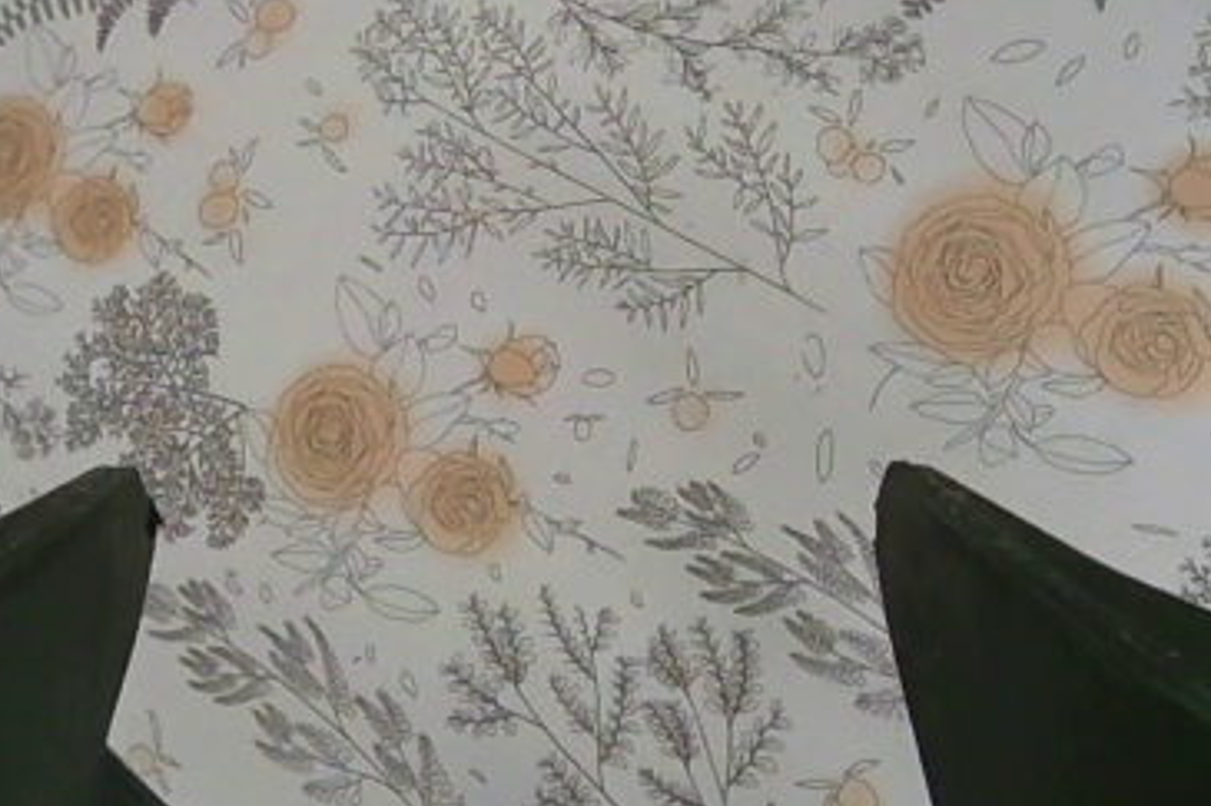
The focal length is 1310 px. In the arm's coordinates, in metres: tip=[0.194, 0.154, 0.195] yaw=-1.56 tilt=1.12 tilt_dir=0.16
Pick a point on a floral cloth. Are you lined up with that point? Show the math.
Floral cloth: pixel (376, 71)
Where the gripper would land if lowered vertically: (735, 566)
Gap right in the picture ≈ -0.097 m
Gap up in the picture ≈ 0.140 m
Picture right, in the arm's axes = (cos(yaw), sin(yaw)) = (cos(-1.56), sin(-1.56)) = (0.011, -1.000)
Picture up, in the arm's axes = (-sin(yaw), cos(yaw)) = (1.000, 0.011)
Move = gap right × picture right + gap up × picture up = -0.097 × (0.011, -1.000) + 0.140 × (1.000, 0.011) = (0.139, 0.099) m
Target = tip + move = (0.194, 0.154) + (0.139, 0.099) = (0.333, 0.253) m
Distance to move = √(0.139² + 0.099²) = 0.171 m
Lined up (within 0.02 m)? 0.171 ≥ 0.02, so no
